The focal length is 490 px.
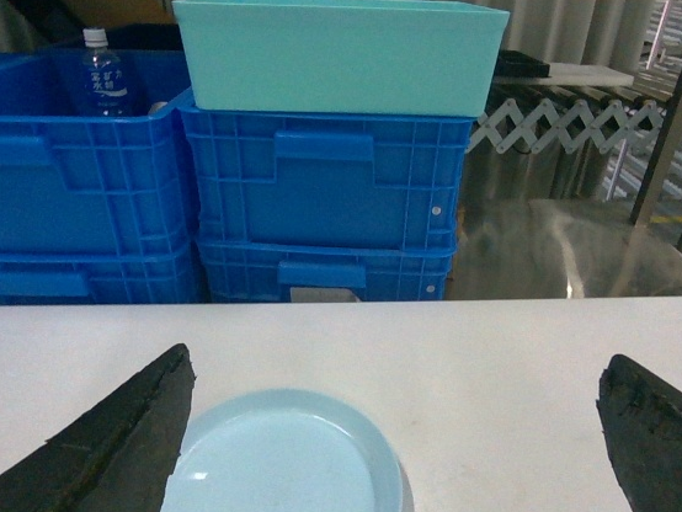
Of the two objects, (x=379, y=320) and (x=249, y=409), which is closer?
(x=249, y=409)

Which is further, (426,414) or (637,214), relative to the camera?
(637,214)

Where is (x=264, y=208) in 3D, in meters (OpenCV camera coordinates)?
(-0.088, -0.054, 0.568)

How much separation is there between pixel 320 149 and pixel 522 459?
34.5cm

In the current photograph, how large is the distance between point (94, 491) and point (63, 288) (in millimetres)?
562

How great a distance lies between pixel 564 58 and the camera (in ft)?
6.276

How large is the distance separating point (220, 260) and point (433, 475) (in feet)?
1.152

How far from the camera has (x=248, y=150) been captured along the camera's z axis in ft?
1.749

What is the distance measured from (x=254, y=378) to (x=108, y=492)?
407mm

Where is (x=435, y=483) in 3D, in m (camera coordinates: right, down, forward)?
(0.071, 0.172, 0.372)

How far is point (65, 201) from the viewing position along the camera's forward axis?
0.523 m

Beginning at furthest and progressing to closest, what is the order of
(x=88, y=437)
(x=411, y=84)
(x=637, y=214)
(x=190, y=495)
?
(x=637, y=214) > (x=411, y=84) > (x=190, y=495) > (x=88, y=437)

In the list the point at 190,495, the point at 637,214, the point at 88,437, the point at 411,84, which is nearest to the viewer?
the point at 88,437

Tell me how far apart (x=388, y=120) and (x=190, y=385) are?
441mm

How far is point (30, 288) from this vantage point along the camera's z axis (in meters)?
0.561

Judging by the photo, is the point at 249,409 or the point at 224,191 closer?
the point at 249,409

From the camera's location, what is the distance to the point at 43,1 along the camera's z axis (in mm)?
1227

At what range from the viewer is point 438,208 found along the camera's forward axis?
564mm

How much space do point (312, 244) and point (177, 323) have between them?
6.86 inches

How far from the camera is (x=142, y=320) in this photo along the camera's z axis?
21.38 inches

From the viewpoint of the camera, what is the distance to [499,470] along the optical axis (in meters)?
0.384

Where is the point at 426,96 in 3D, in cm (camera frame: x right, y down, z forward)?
(8.6, -16.0, 49.4)

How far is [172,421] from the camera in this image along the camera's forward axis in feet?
0.305
